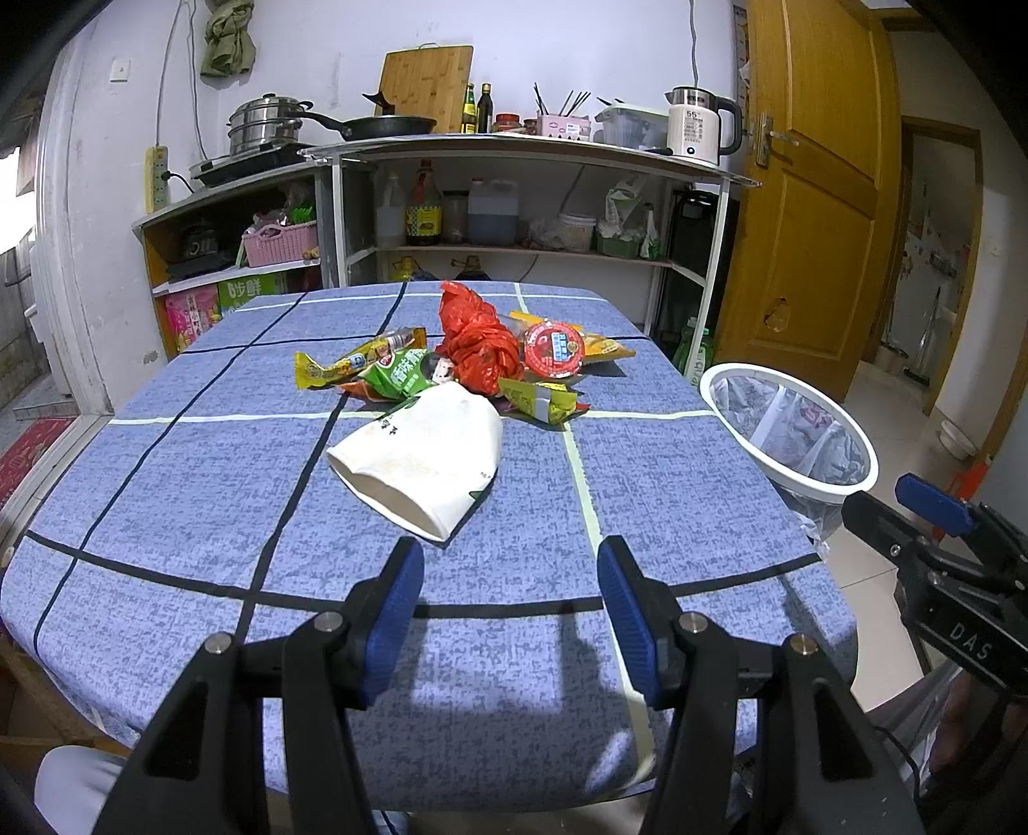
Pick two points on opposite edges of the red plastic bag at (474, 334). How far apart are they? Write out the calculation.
Physical size ≈ 5.0 cm
Edges: (443, 356), (498, 318)
Size in pixels = √((498 − 443)² + (356 − 318)²) = 67 px
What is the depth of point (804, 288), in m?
0.99
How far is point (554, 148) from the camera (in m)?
0.79
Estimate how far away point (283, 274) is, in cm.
93.3
